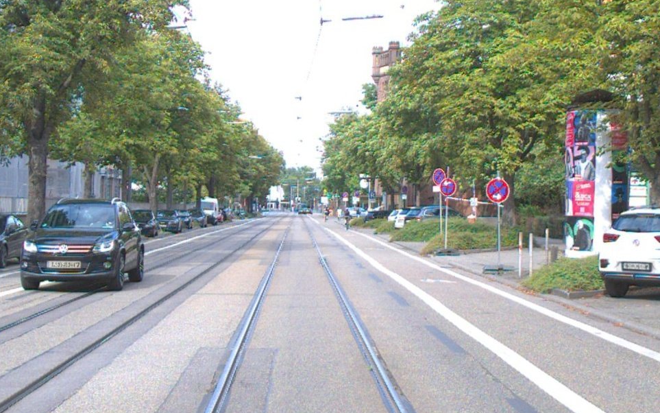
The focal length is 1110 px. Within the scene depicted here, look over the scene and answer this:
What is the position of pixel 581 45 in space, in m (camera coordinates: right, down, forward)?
(5.26, -3.20, 23.26)

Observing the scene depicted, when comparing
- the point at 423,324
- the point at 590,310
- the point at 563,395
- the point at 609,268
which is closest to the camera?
the point at 563,395

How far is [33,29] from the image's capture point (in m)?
32.1

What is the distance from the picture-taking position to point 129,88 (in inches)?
1774

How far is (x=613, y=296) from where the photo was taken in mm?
20666

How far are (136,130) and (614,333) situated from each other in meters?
42.4

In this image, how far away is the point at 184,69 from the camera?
6399cm

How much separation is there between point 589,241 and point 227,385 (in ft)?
64.7

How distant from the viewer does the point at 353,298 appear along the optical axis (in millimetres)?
19375

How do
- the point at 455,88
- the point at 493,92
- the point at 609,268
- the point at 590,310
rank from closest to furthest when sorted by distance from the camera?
the point at 590,310, the point at 609,268, the point at 455,88, the point at 493,92

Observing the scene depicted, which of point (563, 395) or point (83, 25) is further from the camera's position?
point (83, 25)

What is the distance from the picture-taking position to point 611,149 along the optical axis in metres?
27.7

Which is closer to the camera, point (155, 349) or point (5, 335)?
point (155, 349)

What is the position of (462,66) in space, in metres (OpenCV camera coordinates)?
(4.96, -4.99, 41.54)

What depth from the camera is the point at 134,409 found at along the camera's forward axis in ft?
27.0

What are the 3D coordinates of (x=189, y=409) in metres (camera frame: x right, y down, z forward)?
(-1.07, 1.47, 8.37)

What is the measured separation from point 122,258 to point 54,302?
9.89 ft

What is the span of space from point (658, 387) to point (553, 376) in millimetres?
965

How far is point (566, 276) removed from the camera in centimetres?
2165

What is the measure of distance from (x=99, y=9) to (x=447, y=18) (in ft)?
50.6

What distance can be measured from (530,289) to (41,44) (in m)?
16.8

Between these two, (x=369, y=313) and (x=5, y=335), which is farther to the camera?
(x=369, y=313)

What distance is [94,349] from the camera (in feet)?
38.7
